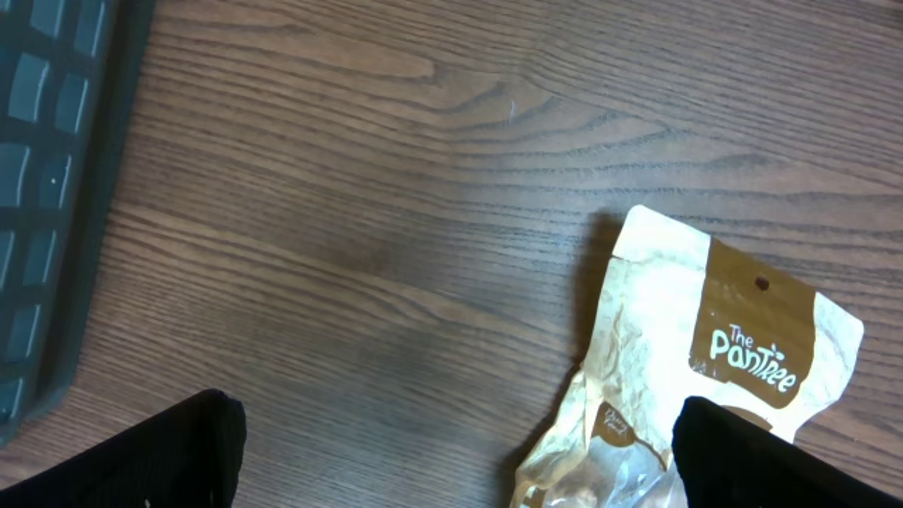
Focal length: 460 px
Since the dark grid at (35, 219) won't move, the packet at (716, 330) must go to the left in the image to meet it.
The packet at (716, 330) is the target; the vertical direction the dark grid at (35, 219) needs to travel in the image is down.
